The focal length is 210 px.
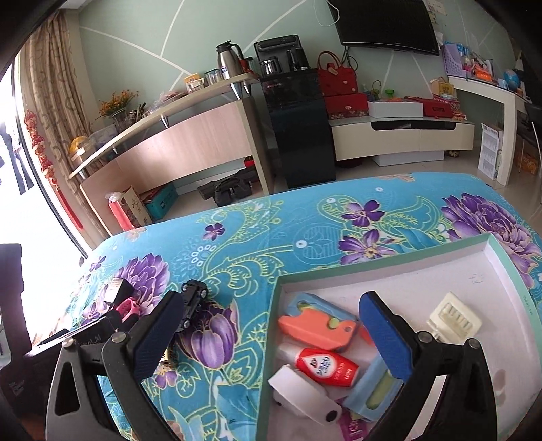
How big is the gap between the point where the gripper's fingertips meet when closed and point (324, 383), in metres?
0.10

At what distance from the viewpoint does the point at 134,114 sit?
3.916 ft

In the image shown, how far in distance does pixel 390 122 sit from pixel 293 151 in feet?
2.24

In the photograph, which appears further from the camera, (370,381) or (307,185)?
(307,185)

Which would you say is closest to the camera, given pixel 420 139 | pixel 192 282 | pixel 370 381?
pixel 370 381

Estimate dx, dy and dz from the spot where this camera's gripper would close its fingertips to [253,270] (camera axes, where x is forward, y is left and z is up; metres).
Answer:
(0.141, 0.023, -0.012)

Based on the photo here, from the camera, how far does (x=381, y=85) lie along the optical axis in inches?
43.84

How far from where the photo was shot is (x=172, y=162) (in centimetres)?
137.0

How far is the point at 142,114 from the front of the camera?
1.23 m

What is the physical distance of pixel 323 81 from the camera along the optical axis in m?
1.06

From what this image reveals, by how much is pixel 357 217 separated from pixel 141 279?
1.236 ft

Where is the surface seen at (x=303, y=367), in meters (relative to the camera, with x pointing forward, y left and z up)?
(0.146, -0.028, -0.112)

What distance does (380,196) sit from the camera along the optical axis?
1.006 ft

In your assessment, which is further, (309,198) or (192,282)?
(309,198)

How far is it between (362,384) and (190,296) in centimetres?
20.6

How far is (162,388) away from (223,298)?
0.469ft

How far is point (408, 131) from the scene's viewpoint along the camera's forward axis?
3.322 ft

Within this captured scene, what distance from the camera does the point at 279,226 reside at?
319 mm

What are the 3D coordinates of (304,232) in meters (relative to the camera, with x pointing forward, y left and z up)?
(0.296, -0.049, 0.001)

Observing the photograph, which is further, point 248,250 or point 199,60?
point 199,60

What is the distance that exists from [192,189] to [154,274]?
1539mm

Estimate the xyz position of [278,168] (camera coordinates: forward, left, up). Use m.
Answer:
(1.464, -0.059, 0.473)

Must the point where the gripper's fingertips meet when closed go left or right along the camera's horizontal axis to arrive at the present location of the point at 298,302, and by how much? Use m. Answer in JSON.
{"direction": "right", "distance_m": 0.027}

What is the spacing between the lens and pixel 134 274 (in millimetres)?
332

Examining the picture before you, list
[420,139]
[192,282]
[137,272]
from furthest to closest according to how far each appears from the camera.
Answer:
[420,139], [137,272], [192,282]

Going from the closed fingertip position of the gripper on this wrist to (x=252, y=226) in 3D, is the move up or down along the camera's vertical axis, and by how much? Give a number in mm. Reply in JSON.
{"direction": "up", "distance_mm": 48}

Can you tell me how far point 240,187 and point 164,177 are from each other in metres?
0.71
